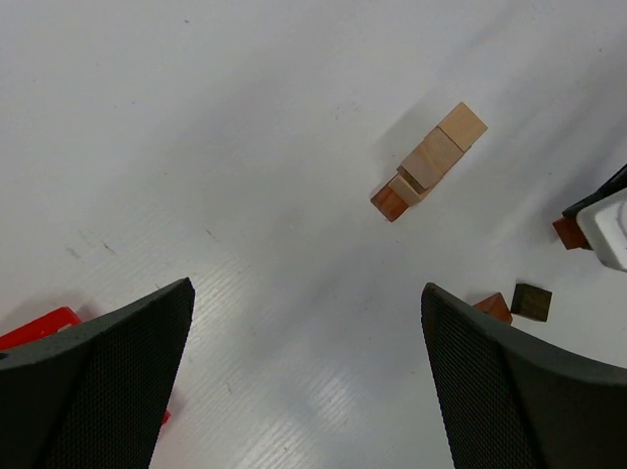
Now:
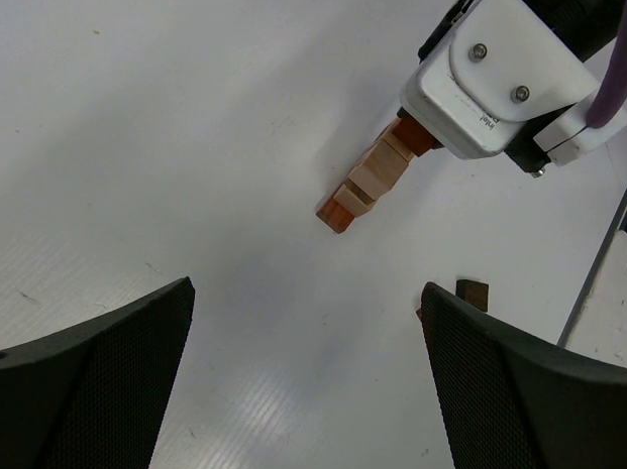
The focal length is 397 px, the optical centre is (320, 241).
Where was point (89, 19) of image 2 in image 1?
[182, 10]
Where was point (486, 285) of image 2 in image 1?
[549, 293]
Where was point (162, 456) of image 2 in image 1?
[201, 404]
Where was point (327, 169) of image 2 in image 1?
[387, 157]
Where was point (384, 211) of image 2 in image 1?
[442, 203]
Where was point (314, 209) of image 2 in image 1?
[369, 195]
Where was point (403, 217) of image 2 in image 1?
[463, 211]
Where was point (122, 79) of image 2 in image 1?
[204, 63]
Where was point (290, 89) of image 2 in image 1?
[358, 75]
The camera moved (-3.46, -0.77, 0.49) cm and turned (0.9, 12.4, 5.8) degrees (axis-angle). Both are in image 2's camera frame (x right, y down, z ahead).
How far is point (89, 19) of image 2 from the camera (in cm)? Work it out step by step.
Match in image 1: (182, 10)
Lens distortion: small
With the camera's turn undone = (182, 10) rotated by (-0.9, -12.4, -5.8) degrees = (52, 14)
Parallax in x = 52 - 89 = -37 px
Pixels from centre = 52 - 320 = -268 px
Depth = (focal length × move right - pixels from centre × move ahead) / parallax = (397 × (-3.46) - (-268) × 0.49) / (-37) = (-1373.62 - (-131.32)) / (-37) = -1242.3 / (-37) = 33.6 cm
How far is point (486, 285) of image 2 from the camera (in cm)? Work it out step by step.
Match in image 1: (549, 293)
Lens distortion: small
With the camera's turn undone = (549, 293) rotated by (-0.9, -12.4, -5.8) degrees = (450, 277)
Parallax in x = 450 - 486 = -36 px
Pixels from centre = 450 - 320 = 130 px
Depth = (focal length × move right - pixels from centre × move ahead) / parallax = (397 × (-3.46) - 130 × 0.49) / (-36) = (-1373.62 - 63.7) / (-36) = -1437.32 / (-36) = 39.9 cm
